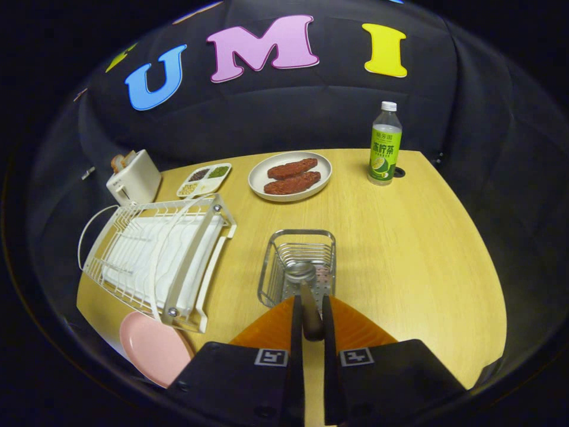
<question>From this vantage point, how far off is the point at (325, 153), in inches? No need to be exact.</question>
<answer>21 inches</answer>
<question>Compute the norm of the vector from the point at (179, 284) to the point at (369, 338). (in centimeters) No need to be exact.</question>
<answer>23 centimeters</answer>
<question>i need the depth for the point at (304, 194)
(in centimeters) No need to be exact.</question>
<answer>38 centimeters</answer>
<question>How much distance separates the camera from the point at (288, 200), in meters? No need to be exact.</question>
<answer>0.39 meters</answer>
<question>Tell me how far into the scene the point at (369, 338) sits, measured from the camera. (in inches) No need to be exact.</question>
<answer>3 inches</answer>
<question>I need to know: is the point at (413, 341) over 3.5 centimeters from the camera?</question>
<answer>Yes</answer>
